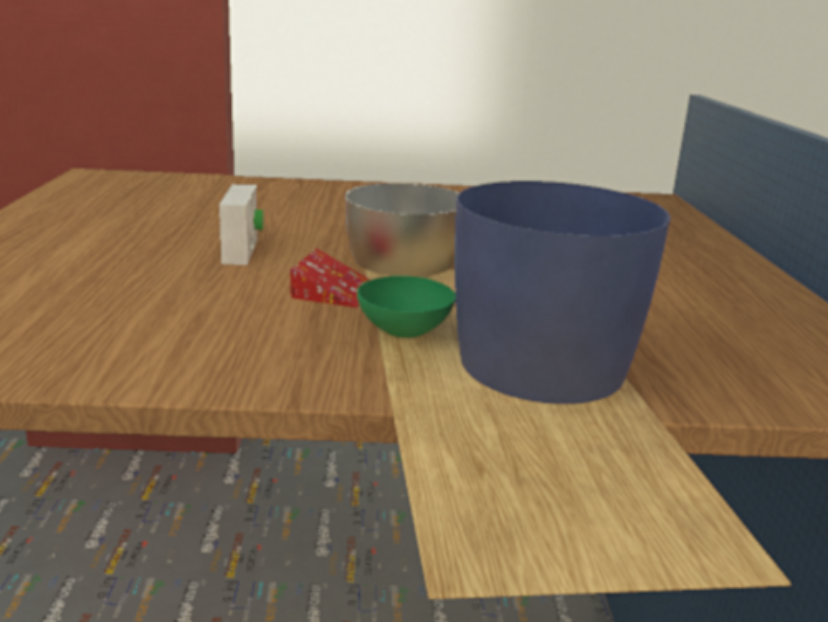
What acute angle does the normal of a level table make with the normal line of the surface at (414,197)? About 88 degrees
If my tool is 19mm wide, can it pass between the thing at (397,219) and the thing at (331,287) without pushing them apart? Yes
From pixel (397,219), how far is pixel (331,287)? About 119mm
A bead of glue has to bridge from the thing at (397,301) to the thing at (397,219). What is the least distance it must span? About 95mm
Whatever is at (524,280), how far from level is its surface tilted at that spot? About 87 degrees
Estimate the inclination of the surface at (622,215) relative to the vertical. About 2 degrees
